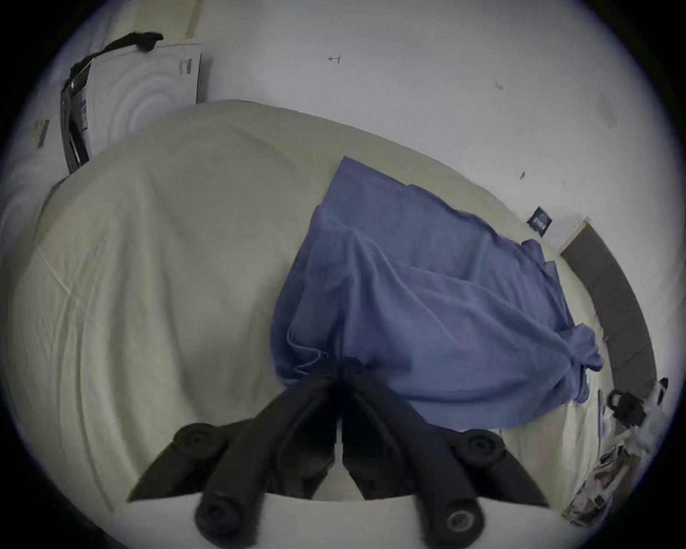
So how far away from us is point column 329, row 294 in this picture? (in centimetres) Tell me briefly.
Close to 14.1 cm.
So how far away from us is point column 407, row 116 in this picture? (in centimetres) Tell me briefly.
Close to 62.0 cm.
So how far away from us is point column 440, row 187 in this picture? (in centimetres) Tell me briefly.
Close to 41.7 cm.
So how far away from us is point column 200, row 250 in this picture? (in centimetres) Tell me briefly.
Close to 13.6 cm.
